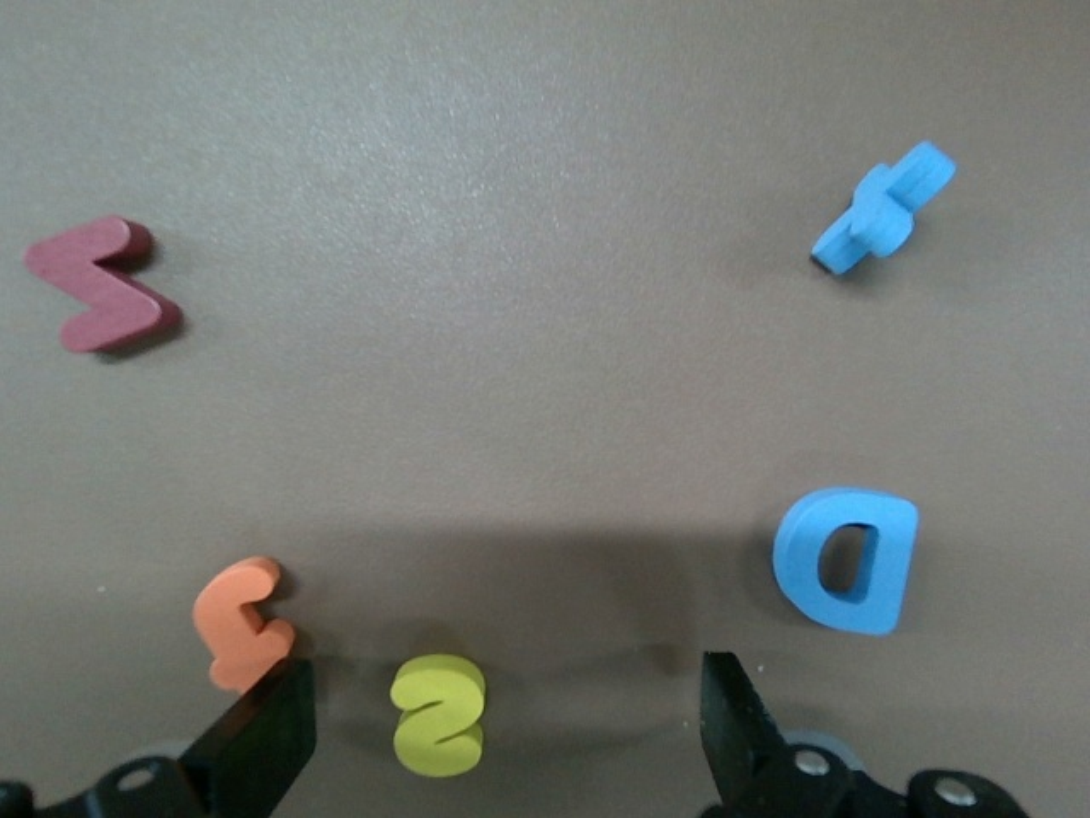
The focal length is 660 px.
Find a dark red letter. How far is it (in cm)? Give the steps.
Pixel: (103, 287)
Opposite edges: (78, 225), (125, 346)
Apparent size = sqrt((125 - 78)**2 + (346 - 225)**2) = 130 px
True size ~ 2.6 cm
Distance = focal length * true size / apparent size = 660 * 2.6 / 130 = 13.2 cm
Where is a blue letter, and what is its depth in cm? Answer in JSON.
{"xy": [883, 208], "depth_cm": 12.5}
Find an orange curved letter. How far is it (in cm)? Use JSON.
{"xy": [242, 622], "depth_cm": 14.1}
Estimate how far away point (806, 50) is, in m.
0.144
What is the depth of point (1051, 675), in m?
0.157
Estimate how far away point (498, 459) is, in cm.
14.8
